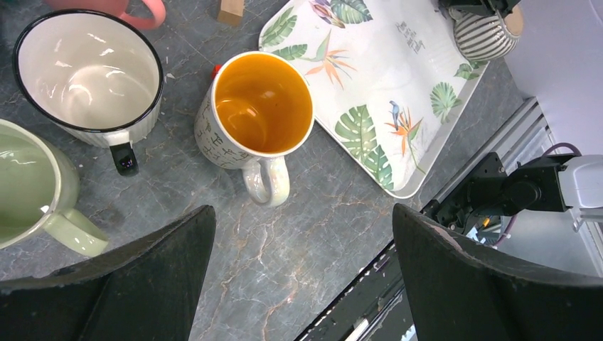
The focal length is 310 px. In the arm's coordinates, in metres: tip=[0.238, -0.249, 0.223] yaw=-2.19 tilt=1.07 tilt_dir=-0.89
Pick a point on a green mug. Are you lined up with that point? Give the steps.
Green mug: pixel (38, 174)
Where the gripper would land, going straight down: (220, 211)
Error right in the image ~ -0.161 m
Error up in the image ~ 0.034 m
Image right, in the arm's axes = (cos(yaw), sin(yaw)) = (cos(-2.19), sin(-2.19)) = (-0.580, -0.814)
Image up, in the arm's axes = (-sin(yaw), cos(yaw)) = (0.814, -0.580)
Move = error right * image right + error up * image up = -0.161 * (-0.580, -0.814) + 0.034 * (0.814, -0.580) = (0.121, 0.111) m
Goal = tip + move = (0.238, -0.249) + (0.121, 0.111) = (0.359, -0.138) m
Length of the move = sqrt(0.121**2 + 0.111**2) = 0.164 m
Lined up (within 0.02 m)? 0.164 >= 0.02, so no
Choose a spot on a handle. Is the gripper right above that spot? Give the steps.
Handle: pixel (269, 198)
Where the gripper would land, going straight down: (220, 211)
Error right in the image ~ 0.025 m
Error up in the image ~ 0.010 m
Image right, in the arm's axes = (cos(yaw), sin(yaw)) = (cos(-2.19), sin(-2.19)) = (-0.580, -0.814)
Image up, in the arm's axes = (-sin(yaw), cos(yaw)) = (0.814, -0.580)
Move = error right * image right + error up * image up = 0.025 * (-0.580, -0.814) + 0.010 * (0.814, -0.580) = (-0.006, -0.026) m
Goal = tip + move = (0.238, -0.249) + (-0.006, -0.026) = (0.232, -0.275) m
Length of the move = sqrt((-0.006)**2 + (-0.026)**2) = 0.027 m
Lined up (within 0.02 m)? 0.027 >= 0.02, so no
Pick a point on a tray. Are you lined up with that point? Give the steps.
Tray: pixel (392, 78)
Where the gripper would land, going straight down: (220, 211)
Error right in the image ~ 0.246 m
Error up in the image ~ 0.195 m
Image right, in the arm's axes = (cos(yaw), sin(yaw)) = (cos(-2.19), sin(-2.19)) = (-0.580, -0.814)
Image up, in the arm's axes = (-sin(yaw), cos(yaw)) = (0.814, -0.580)
Move = error right * image right + error up * image up = 0.246 * (-0.580, -0.814) + 0.195 * (0.814, -0.580) = (0.016, -0.313) m
Goal = tip + move = (0.238, -0.249) + (0.016, -0.313) = (0.254, -0.562) m
Length of the move = sqrt(0.016**2 + (-0.313)**2) = 0.313 m
Lined up (within 0.02 m)? 0.313 >= 0.02, so no
